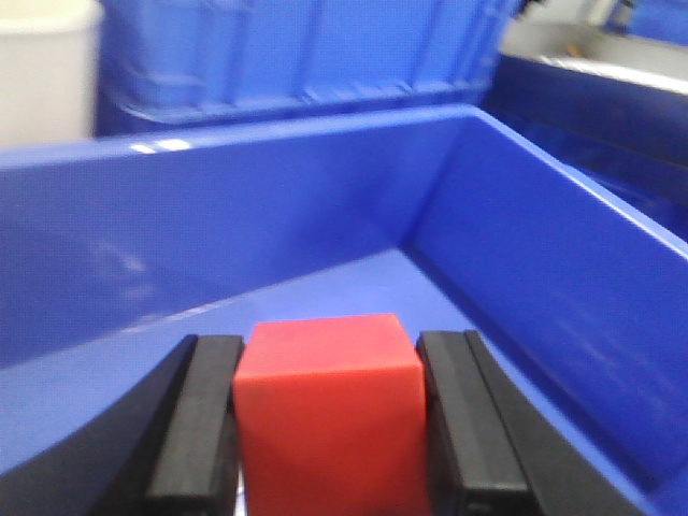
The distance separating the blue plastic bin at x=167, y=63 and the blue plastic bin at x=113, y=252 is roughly 138 millimeters.
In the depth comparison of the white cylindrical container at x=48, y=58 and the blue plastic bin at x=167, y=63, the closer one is the white cylindrical container.
